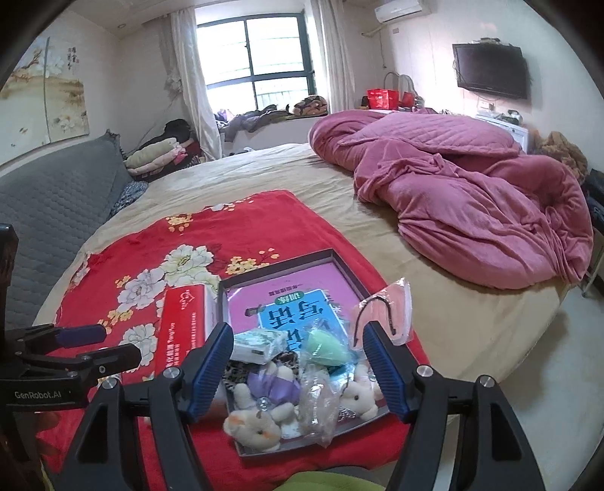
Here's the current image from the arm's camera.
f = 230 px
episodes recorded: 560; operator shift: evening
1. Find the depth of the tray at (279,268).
42.8 cm
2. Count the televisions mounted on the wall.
There is one television on the wall.
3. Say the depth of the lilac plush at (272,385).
21.0 cm
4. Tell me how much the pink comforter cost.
I can't tell what the pink comforter cost from a photo.
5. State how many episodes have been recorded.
560 episodes have been recorded.
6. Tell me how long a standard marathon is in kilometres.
A standard marathon is about 42.195 kilometres long.
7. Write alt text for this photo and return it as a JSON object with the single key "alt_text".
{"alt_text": "A bedroom seen from behind a black gripper, with plush toys and packages in a tray on a red floral cloth on the bed."}
